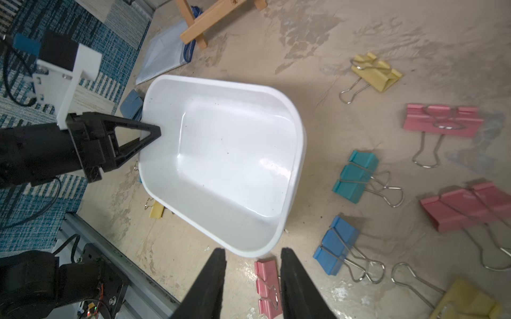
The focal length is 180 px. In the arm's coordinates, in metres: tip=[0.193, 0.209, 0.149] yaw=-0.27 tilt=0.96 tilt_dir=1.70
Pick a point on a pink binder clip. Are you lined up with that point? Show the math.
Pink binder clip: at (458, 121)
Spot straight below the gripper: (310, 248)
Gap right in the image ≈ 0.146 m
Gap up in the image ≈ 0.101 m
Image right, in the arm's axes = (cos(yaw), sin(yaw)) = (cos(-0.27), sin(-0.27)) = (0.964, -0.267)
Image up, in the arm's axes = (-sin(yaw), cos(yaw)) = (0.267, 0.964)
Move = gap right × image right + gap up × image up = 0.146 × (0.964, -0.267) + 0.101 × (0.267, 0.964) = (0.168, 0.058) m
Target = tip + move = (0.193, 0.209) + (0.168, 0.058) = (0.361, 0.267) m
Length of the move = √(0.168² + 0.058²) = 0.178 m
Lined up (within 0.02 m)? 0.178 ≥ 0.02, so no
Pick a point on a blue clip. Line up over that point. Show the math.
Blue clip: at (332, 251)
Spot straight below the gripper: (310, 248)
Gap right in the image ≈ 0.026 m
Gap up in the image ≈ -0.002 m
Image right, in the arm's axes = (cos(yaw), sin(yaw)) = (cos(-0.27), sin(-0.27)) = (0.964, -0.267)
Image up, in the arm's axes = (-sin(yaw), cos(yaw)) = (0.267, 0.964)
Move = gap right × image right + gap up × image up = 0.026 × (0.964, -0.267) + (-0.002) × (0.267, 0.964) = (0.025, -0.009) m
Target = tip + move = (0.193, 0.209) + (0.025, -0.009) = (0.218, 0.200) m
Length of the move = √(0.025² + (-0.009)²) = 0.027 m
Already lined up (within 0.02 m)? 0.027 ≥ 0.02, so no
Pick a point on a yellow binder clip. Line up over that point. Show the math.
Yellow binder clip: at (375, 71)
Spot straight below the gripper: (310, 248)
Gap right in the image ≈ 0.100 m
Gap up in the image ≈ 0.179 m
Image right, in the arm's axes = (cos(yaw), sin(yaw)) = (cos(-0.27), sin(-0.27)) = (0.964, -0.267)
Image up, in the arm's axes = (-sin(yaw), cos(yaw)) = (0.267, 0.964)
Move = gap right × image right + gap up × image up = 0.100 × (0.964, -0.267) + 0.179 × (0.267, 0.964) = (0.144, 0.146) m
Target = tip + move = (0.193, 0.209) + (0.144, 0.146) = (0.337, 0.355) m
Length of the move = √(0.144² + 0.146²) = 0.205 m
Already lined up (within 0.02 m)? 0.205 ≥ 0.02, so no
